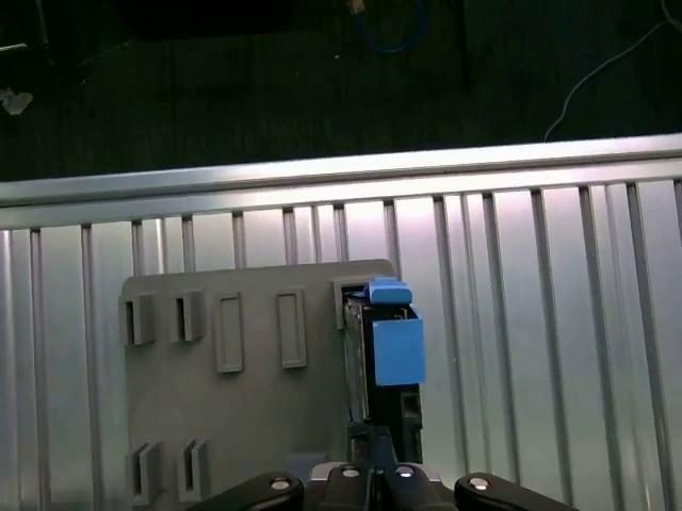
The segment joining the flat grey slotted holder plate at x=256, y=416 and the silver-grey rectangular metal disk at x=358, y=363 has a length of 16.2 centimeters.
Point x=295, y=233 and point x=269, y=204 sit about 3.1 centimeters from each other.
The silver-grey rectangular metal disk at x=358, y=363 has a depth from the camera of 18.7 centimeters.
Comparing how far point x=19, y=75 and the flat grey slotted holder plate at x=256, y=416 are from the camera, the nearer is the flat grey slotted holder plate at x=256, y=416.
